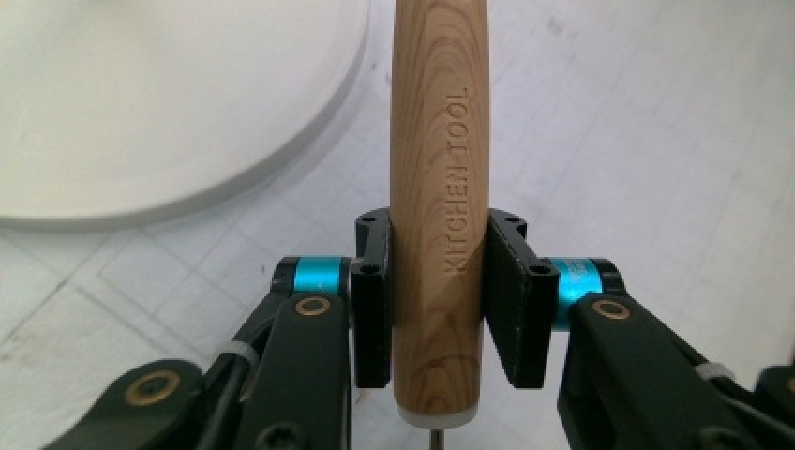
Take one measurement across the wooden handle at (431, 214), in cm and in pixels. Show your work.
Real size ~ 2.0 cm
Edge pixels: (390, 214), (486, 214)
Size in the image = 486 - 390 = 96 px
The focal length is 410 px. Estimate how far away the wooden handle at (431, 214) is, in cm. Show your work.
Distance = focal length * real size / size in the image = 410 * 2.0 / 96 = 8.5 cm
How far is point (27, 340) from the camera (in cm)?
13.0
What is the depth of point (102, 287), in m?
0.14
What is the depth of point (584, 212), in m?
0.18
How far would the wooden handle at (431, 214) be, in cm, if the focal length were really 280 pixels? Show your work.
Distance = focal length * real size / size in the image = 280 * 2.0 / 96 = 5.8 cm
